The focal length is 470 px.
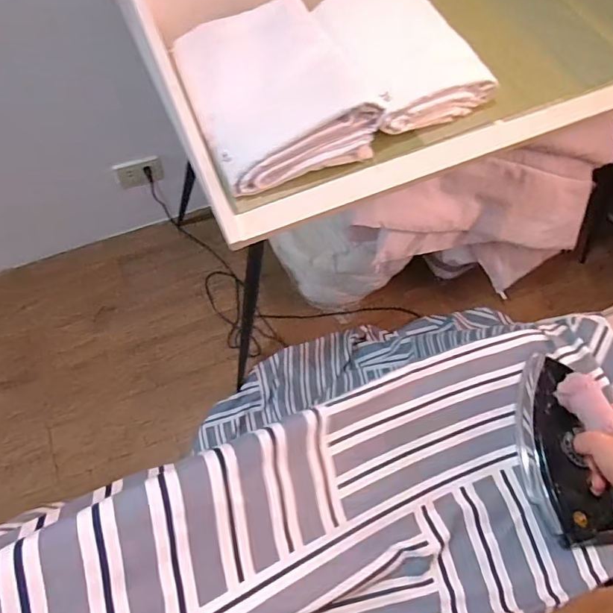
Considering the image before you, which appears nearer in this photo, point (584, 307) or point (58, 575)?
point (58, 575)

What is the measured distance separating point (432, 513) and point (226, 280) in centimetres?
98.8

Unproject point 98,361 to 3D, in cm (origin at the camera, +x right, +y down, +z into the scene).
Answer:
(-57.4, 15.1, 131.0)

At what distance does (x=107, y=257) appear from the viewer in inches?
57.21

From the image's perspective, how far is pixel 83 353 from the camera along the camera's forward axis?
1.312 meters

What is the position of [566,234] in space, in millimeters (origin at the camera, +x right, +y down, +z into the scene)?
(664, -184, 1203)

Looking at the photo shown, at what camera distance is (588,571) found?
0.539m

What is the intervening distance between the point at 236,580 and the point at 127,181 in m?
1.072

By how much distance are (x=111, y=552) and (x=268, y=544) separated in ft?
0.480

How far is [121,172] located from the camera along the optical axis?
1.225 meters

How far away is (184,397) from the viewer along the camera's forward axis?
128.4 centimetres

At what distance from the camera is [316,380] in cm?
130.9

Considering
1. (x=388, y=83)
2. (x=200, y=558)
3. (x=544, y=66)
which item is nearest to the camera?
(x=200, y=558)

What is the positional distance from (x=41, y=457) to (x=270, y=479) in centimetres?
95.7

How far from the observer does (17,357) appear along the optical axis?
129.9 cm

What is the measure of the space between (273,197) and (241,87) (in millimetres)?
171

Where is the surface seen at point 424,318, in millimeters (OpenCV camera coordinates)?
(345, 34, 1378)

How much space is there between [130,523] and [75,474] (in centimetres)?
89.9

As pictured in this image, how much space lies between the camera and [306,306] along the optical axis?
1.408 m

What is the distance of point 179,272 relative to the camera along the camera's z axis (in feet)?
4.645

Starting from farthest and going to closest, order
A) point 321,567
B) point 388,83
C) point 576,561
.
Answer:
point 388,83, point 576,561, point 321,567

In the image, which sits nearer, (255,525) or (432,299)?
(255,525)
